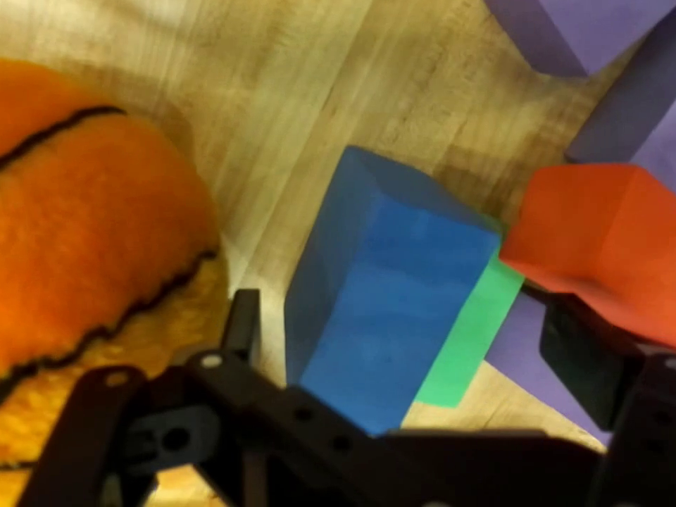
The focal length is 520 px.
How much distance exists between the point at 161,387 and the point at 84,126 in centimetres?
7.3

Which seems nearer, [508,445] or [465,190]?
[508,445]

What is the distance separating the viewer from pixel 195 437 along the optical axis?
112 mm

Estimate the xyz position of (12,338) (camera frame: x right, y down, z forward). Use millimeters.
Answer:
(-72, 19, 110)

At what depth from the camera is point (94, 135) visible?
0.132 meters

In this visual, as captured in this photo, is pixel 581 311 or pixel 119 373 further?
pixel 581 311

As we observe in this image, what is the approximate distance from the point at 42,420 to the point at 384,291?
9.0 centimetres

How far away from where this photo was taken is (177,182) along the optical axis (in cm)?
14.6

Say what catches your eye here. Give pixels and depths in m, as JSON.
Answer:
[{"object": "red block", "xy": [632, 254], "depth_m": 0.152}, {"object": "orange ball", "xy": [34, 267], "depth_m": 0.112}]

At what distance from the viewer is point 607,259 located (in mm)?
148

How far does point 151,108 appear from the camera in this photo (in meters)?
0.189

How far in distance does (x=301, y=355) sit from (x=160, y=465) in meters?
0.059

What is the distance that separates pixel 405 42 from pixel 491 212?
7.8 centimetres

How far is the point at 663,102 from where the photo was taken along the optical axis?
174 mm

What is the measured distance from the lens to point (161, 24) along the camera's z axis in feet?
0.586

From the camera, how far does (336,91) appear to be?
7.65 inches

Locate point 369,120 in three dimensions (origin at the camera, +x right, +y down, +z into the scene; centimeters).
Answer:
(1.2, -5.1, 20.0)

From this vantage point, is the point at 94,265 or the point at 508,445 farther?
the point at 94,265
